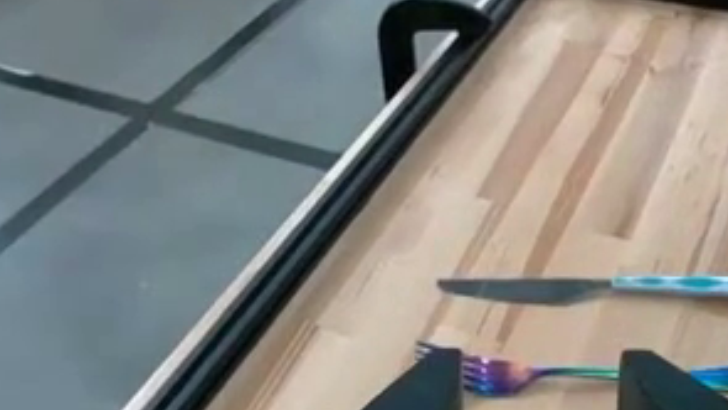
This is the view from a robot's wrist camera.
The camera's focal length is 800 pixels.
Input: Which one is farther, camera-wise: the point at (25, 169) or the point at (539, 302)?
Output: point at (25, 169)
Input: How much distance lies between the point at (361, 104) and the point at (201, 349), point to point (feet)? Just the number.
Output: 5.8
Input: What's the depth to the point at (201, 349) (feet)? Just the number.
Output: 1.6
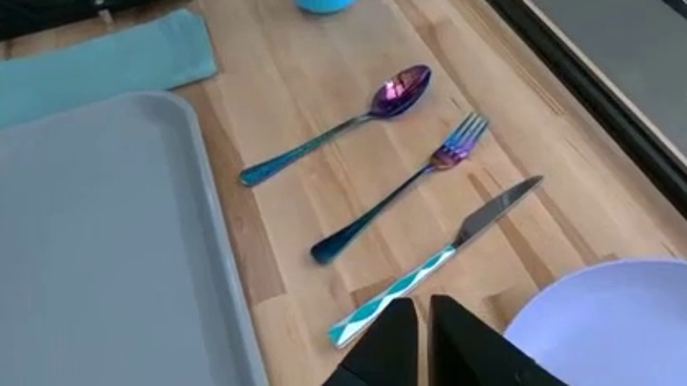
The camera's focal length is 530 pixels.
Input: Which one is farther, camera-wise: the point at (211, 17) or the point at (668, 114)?
Output: point at (668, 114)
Input: How much distance lies between the point at (668, 114) and the point at (51, 193), point to point (feet)? Just the number.
Output: 5.7
Input: What's the depth to the point at (91, 32) (feet)? Just the number.
Output: 2.1
